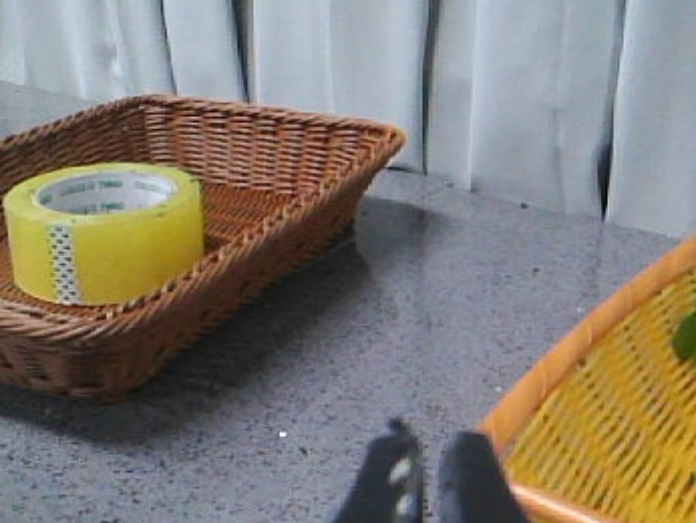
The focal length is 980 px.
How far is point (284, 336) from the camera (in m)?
0.557
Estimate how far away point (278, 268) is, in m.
0.598
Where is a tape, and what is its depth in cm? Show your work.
Position in the image: (101, 232)
Endpoints: (11, 244), (201, 223)
Size in pixels = sqrt((201 - 11)**2 + (244 - 223)**2) = 191 px
True size ~ 10.6 cm
Depth = focal length * true size / size in pixels = 980 * 10.6 / 191 = 54.4 cm
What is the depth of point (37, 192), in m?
0.583
